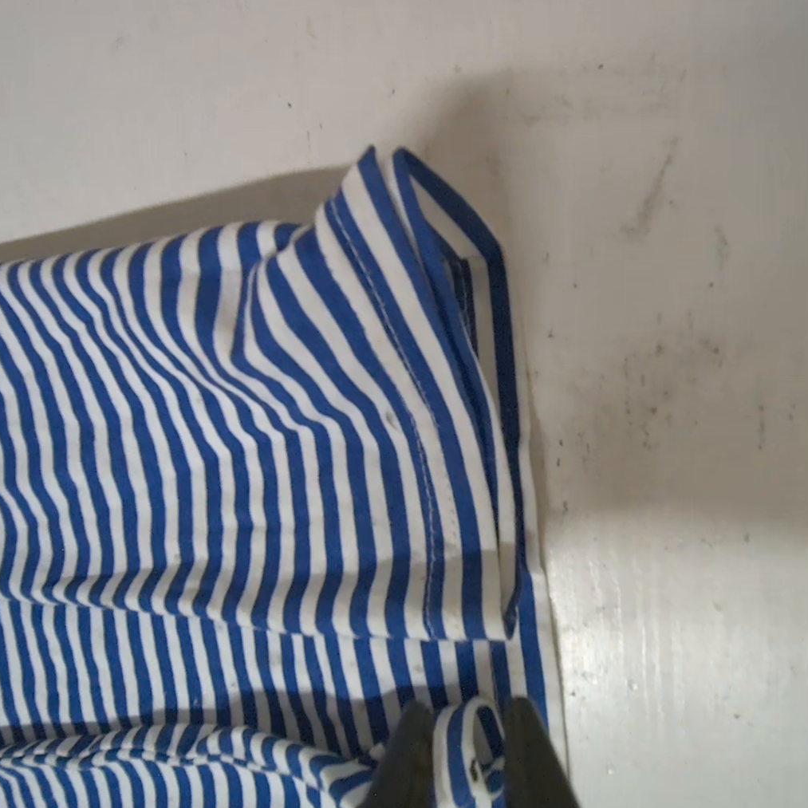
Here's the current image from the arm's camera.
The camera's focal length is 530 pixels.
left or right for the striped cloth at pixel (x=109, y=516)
The striped cloth at pixel (x=109, y=516)? left.
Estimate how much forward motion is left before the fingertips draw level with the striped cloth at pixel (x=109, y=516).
The striped cloth at pixel (x=109, y=516): 7.0 cm.
